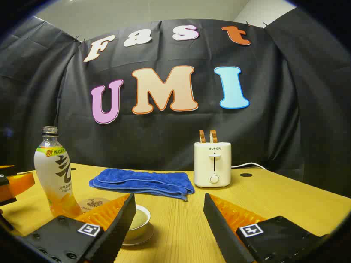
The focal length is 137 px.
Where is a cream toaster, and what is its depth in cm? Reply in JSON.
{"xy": [213, 163], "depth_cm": 41.7}
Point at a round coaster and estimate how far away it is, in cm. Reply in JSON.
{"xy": [93, 204], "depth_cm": 26.9}
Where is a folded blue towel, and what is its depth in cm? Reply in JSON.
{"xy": [143, 180], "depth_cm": 41.8}
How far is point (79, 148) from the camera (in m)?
0.945
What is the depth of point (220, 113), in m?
0.731
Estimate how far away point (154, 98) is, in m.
0.821
